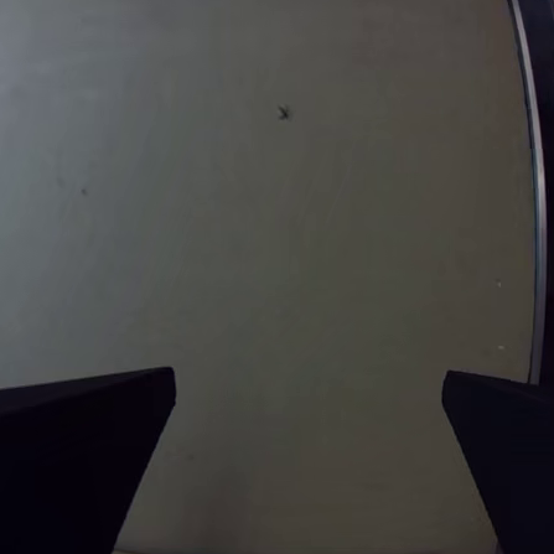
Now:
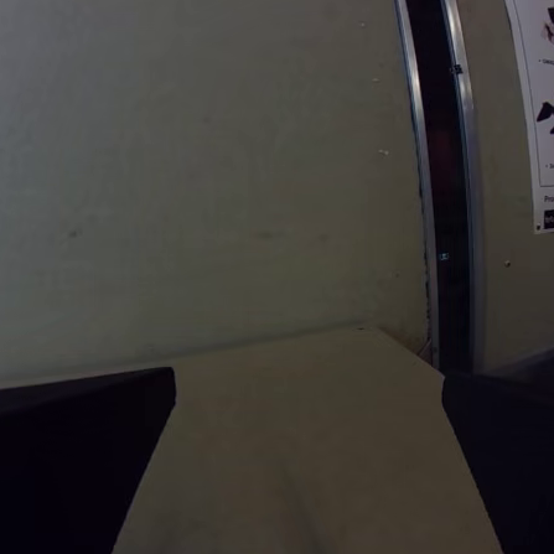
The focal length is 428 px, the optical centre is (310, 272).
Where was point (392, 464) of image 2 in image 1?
out of view
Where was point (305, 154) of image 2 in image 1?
[422, 422]
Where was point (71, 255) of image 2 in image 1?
[187, 474]
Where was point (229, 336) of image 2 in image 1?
out of view
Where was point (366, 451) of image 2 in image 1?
out of view
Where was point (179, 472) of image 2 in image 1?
out of view
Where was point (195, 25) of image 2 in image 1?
[332, 278]
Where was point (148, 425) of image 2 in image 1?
on the gripper
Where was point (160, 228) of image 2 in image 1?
[276, 471]
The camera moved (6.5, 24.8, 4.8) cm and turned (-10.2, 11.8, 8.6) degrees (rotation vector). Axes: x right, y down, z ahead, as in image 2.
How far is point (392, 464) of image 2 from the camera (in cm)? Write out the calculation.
Match in image 1: out of view, so can't triangulate
Depth ≈ 28.8 cm
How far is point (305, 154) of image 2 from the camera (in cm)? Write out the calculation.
Match in image 1: (422, 422)
Lens distortion: too large to triangulate
Depth ≈ 55.8 cm
